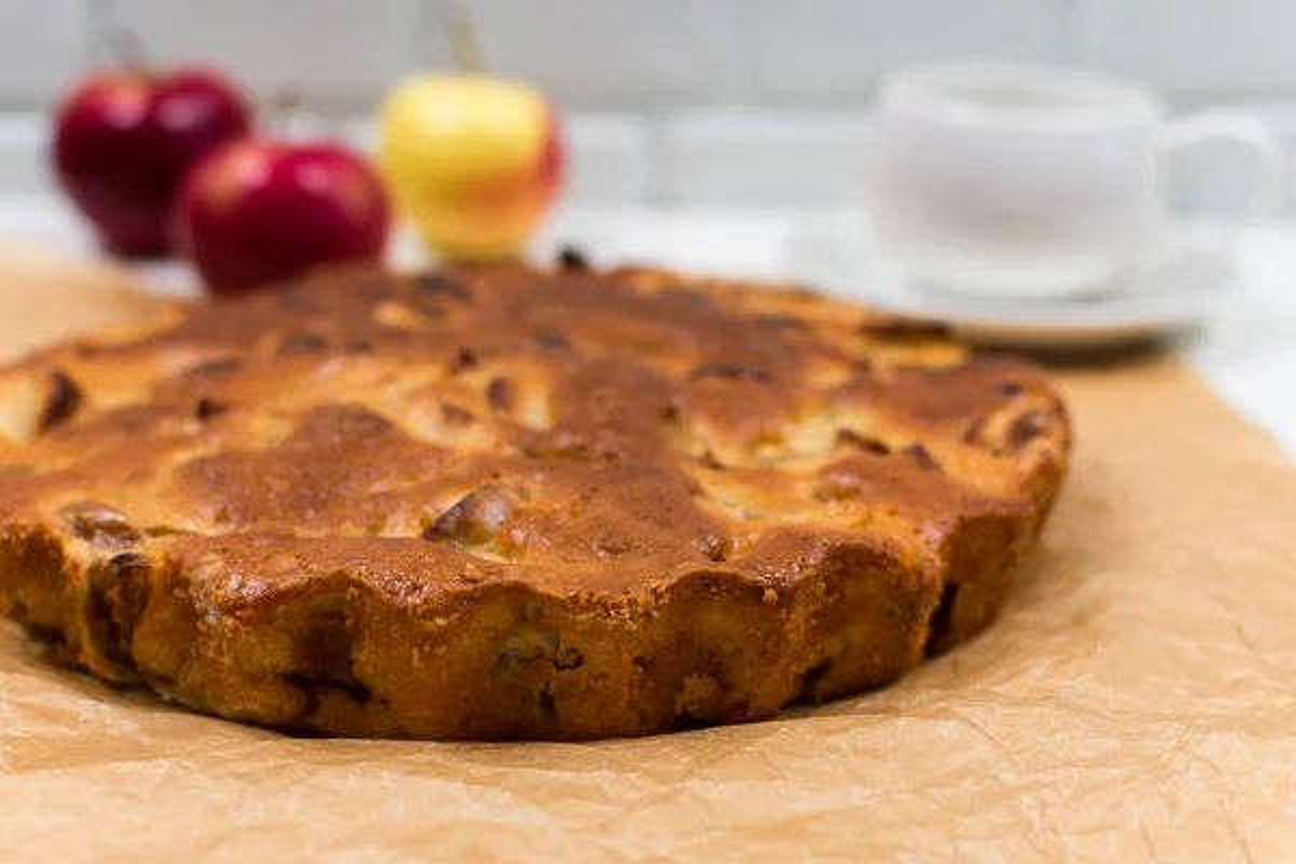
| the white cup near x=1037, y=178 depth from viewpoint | 70 cm |
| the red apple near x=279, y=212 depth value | 76 cm |
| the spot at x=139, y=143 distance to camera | 81 cm |
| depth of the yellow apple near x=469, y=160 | 80 cm |
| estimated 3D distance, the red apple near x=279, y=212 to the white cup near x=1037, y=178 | 25 cm |
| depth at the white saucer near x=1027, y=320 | 70 cm |
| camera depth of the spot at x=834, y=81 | 85 cm |
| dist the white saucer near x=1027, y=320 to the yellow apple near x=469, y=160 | 21 cm |
